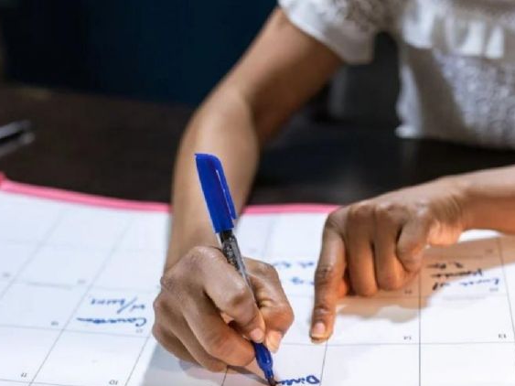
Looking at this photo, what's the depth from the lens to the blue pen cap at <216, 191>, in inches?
32.1 inches
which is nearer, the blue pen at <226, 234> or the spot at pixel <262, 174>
the blue pen at <226, 234>
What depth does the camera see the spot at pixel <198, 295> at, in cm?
80.0 centimetres
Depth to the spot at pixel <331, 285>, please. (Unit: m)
0.875 metres
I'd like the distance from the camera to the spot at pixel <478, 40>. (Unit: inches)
41.7 inches
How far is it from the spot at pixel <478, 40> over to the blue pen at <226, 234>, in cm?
33.8 centimetres
